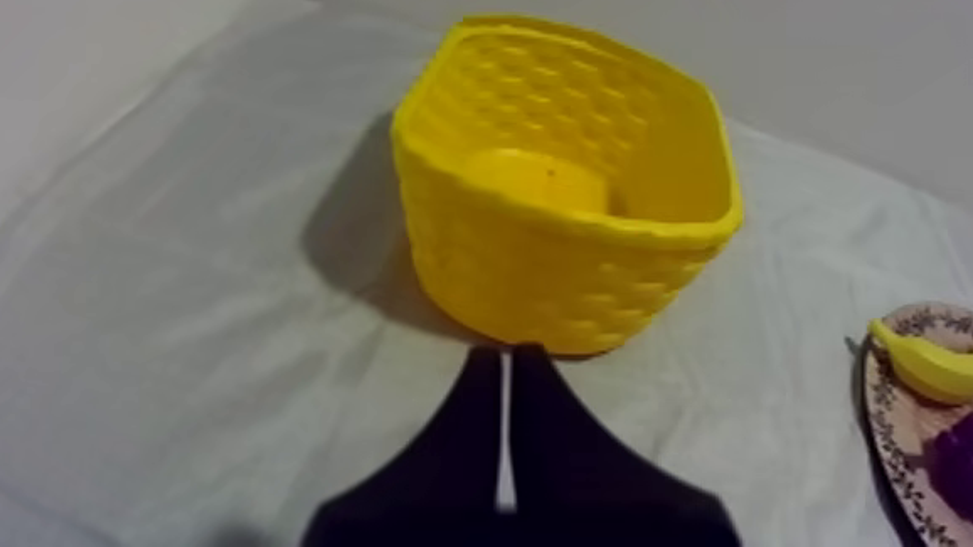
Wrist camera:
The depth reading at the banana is 37.6 cm.
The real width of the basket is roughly 17.7 cm.
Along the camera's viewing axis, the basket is 51.4 cm out.
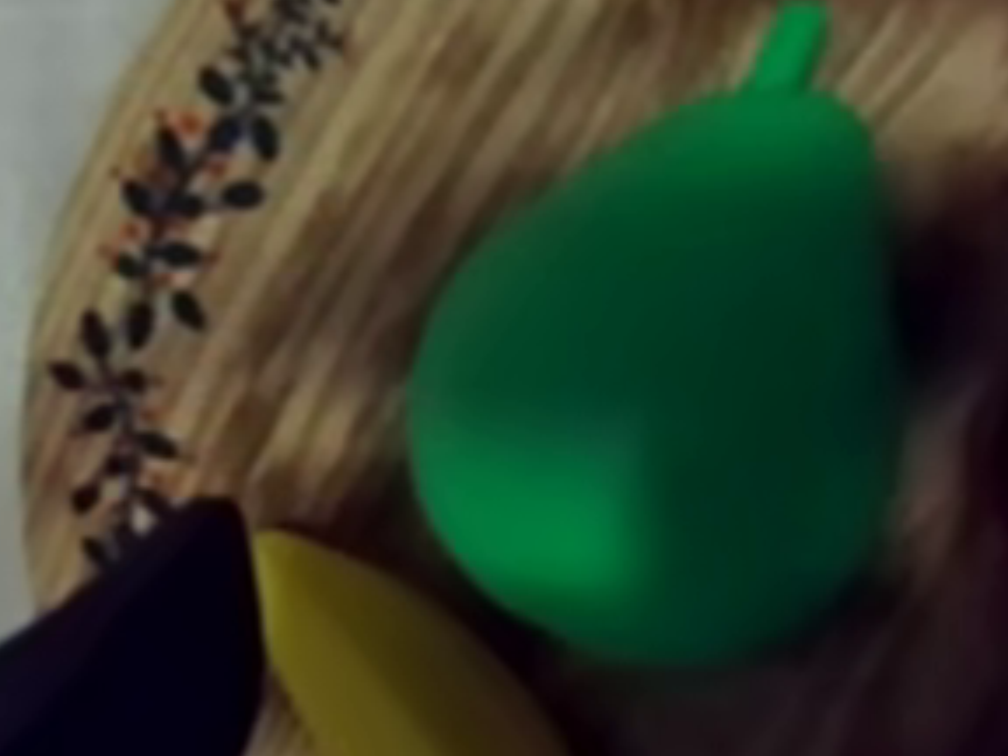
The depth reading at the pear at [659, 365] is 16.3 cm.
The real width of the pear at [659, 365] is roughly 7.1 cm.
